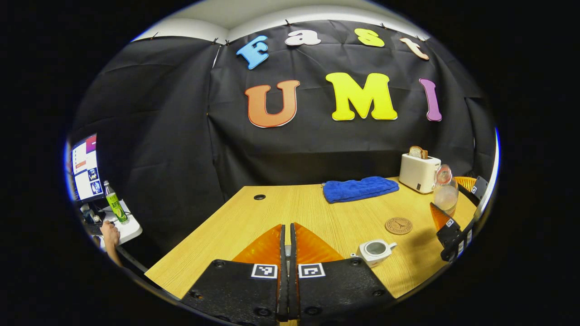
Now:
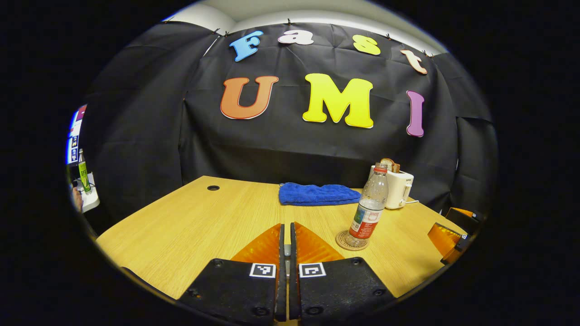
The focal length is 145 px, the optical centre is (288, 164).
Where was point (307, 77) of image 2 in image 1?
[327, 77]
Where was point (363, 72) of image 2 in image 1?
[376, 65]
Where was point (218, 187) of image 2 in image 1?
[264, 196]
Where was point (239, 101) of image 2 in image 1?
[266, 109]
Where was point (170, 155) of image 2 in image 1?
[206, 171]
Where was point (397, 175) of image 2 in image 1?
[426, 161]
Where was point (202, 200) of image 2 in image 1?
[254, 210]
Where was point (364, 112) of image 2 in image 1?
[387, 105]
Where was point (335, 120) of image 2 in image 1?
[363, 116]
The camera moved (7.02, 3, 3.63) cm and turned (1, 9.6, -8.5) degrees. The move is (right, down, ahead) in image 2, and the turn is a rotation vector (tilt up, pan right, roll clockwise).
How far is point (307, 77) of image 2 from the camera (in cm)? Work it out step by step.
In image 1: (327, 77)
Lens distortion: too large to triangulate
Depth: about 60.3 cm
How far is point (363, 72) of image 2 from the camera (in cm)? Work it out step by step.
In image 1: (376, 65)
Lens distortion: too large to triangulate
Depth: about 54.8 cm
